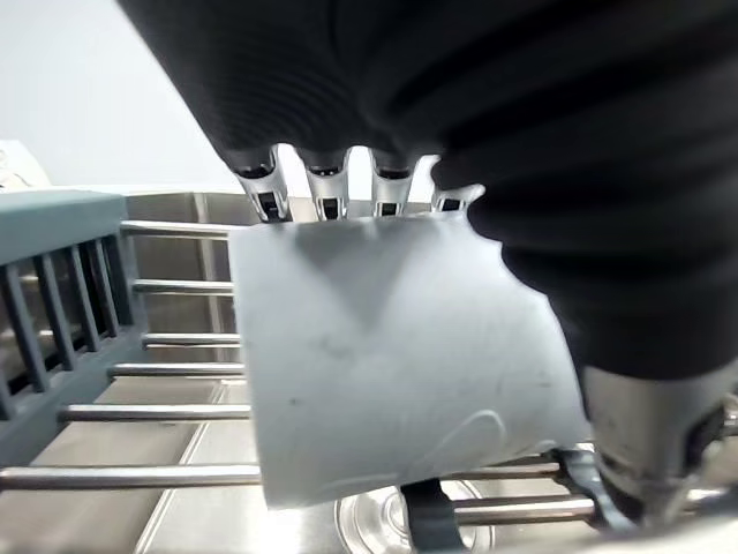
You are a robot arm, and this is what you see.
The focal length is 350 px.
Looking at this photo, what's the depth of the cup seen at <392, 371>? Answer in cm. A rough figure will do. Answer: The cup seen at <392, 371> sits about 10 centimetres away.
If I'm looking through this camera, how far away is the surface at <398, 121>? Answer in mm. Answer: 62 millimetres, roughly.
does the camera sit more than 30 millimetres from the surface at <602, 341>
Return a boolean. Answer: True
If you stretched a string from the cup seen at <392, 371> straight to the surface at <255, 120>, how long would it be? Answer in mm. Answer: Somewhere around 74 millimetres.
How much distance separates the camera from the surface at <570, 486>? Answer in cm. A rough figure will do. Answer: Somewhere near 13 centimetres.
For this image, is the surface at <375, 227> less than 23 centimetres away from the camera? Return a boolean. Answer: True
